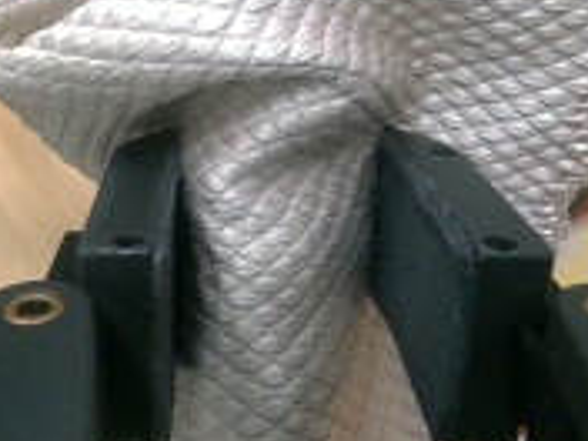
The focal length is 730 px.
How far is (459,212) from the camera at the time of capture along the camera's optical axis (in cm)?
7.9

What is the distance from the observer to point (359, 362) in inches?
3.86

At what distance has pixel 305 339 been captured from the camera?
89mm

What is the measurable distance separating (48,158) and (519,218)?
0.995 feet

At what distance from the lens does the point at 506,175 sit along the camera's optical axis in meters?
0.100

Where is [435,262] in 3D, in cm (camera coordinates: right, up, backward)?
(1.5, -0.4, -7.9)

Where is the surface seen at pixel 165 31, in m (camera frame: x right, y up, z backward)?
(-0.015, 0.022, -0.081)

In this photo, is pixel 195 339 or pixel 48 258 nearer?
pixel 195 339

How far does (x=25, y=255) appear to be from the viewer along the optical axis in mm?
307

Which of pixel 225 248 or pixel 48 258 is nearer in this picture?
pixel 225 248

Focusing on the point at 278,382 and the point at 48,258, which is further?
the point at 48,258

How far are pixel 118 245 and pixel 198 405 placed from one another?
29mm

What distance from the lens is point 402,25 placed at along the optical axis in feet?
0.291

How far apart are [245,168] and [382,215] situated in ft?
0.061

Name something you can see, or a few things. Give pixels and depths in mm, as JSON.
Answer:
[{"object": "cream woven cloth", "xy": [339, 28], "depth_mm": 84}]

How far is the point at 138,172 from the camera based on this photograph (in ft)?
0.279

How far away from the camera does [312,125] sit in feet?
0.287

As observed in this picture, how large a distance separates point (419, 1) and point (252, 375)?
0.160 ft
